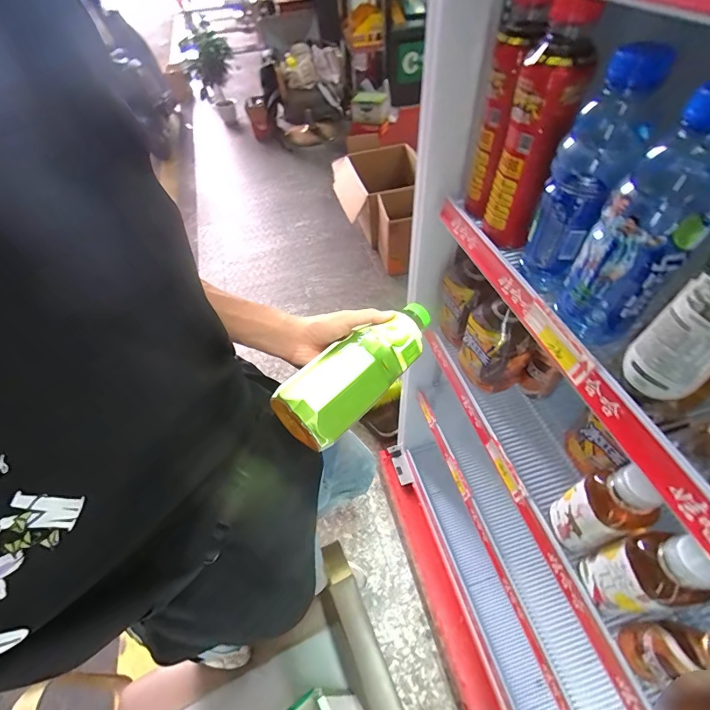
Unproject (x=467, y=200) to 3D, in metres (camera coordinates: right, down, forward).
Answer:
(0.155, -0.213, 0.506)

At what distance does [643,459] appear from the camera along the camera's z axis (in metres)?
0.297

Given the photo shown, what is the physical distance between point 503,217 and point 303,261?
2.077m

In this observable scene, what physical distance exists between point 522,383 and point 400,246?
1550mm

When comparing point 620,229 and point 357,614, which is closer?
point 620,229

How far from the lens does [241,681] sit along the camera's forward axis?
78.1cm

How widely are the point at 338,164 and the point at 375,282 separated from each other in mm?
1013

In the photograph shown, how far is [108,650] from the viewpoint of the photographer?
129.4 centimetres

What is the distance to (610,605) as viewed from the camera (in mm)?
416

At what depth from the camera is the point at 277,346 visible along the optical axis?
459mm

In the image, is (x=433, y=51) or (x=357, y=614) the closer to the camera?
(x=433, y=51)

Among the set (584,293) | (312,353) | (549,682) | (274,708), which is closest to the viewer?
(584,293)

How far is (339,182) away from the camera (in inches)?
99.34

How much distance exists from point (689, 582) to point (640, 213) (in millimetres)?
314

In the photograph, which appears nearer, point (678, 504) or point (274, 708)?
point (678, 504)

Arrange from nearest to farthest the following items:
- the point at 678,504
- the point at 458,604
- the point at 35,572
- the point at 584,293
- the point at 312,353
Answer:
1. the point at 35,572
2. the point at 678,504
3. the point at 584,293
4. the point at 312,353
5. the point at 458,604

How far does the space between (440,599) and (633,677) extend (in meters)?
0.749

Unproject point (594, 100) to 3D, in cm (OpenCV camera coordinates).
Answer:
(20.2, -21.5, 31.0)

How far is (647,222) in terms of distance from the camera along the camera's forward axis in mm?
269

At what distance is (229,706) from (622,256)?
102.9 cm

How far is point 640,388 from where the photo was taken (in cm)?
29.8

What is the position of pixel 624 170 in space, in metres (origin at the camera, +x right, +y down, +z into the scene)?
(0.215, -0.147, 0.293)

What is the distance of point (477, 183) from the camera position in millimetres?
481
